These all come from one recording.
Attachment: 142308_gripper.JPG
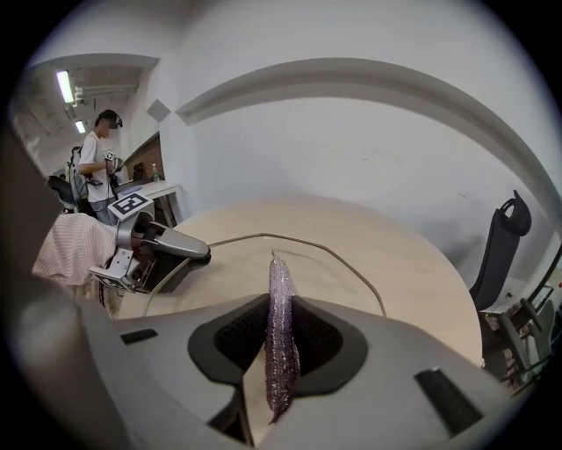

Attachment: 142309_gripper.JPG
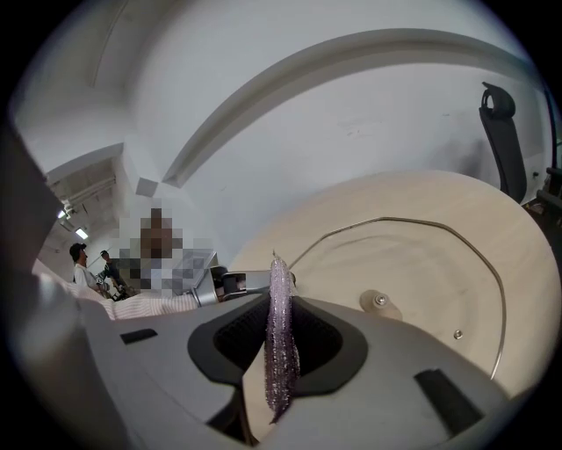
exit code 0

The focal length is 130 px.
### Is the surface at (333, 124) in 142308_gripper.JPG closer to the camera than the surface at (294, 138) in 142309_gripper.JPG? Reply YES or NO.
YES

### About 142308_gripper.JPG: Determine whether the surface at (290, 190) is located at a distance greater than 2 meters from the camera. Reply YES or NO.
NO

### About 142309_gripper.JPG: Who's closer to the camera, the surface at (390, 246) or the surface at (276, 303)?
surface at (276, 303)

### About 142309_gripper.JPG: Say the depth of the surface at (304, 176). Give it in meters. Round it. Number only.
0.83

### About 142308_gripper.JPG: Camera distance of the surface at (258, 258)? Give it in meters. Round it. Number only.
0.31

